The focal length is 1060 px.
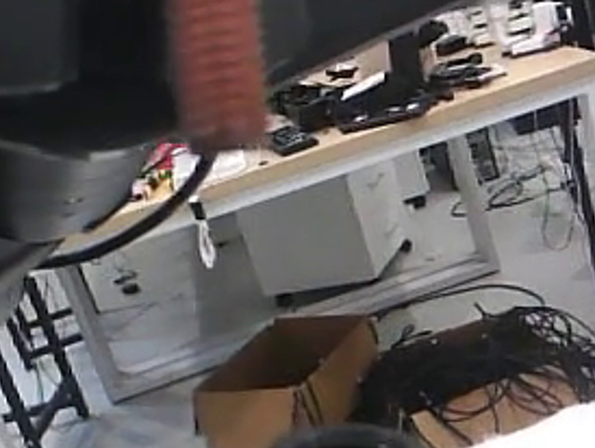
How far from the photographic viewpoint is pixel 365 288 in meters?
3.189

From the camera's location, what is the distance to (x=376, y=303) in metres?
3.067

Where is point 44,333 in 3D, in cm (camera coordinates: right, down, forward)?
(-75.6, 33.0, 322.2)

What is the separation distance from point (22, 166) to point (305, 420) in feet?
6.327

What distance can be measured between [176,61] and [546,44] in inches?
75.31

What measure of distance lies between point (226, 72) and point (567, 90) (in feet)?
5.656

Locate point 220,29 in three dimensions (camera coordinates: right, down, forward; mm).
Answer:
(-7, -19, 105)

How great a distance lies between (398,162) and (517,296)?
908 millimetres

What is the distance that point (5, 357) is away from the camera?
3188mm

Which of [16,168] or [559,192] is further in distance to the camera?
[559,192]

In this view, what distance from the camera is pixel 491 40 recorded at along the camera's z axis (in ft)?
6.653

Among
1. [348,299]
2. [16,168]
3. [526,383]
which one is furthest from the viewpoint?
[348,299]

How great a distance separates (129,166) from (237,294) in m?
3.318

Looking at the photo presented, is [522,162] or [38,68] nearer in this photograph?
[38,68]

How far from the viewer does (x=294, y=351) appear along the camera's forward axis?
2.329 m

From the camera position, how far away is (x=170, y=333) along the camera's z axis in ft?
10.977

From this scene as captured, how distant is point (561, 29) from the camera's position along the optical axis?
1965mm

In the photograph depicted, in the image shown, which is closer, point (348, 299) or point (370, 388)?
point (370, 388)

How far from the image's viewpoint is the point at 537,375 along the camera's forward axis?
2.091m

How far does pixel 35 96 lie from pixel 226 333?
3068mm

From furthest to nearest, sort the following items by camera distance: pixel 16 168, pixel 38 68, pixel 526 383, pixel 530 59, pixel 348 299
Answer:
pixel 348 299 > pixel 526 383 > pixel 530 59 > pixel 16 168 > pixel 38 68

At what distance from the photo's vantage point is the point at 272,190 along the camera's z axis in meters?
1.766

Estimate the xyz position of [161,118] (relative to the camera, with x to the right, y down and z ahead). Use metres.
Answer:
(-0.021, -0.017, 0.170)
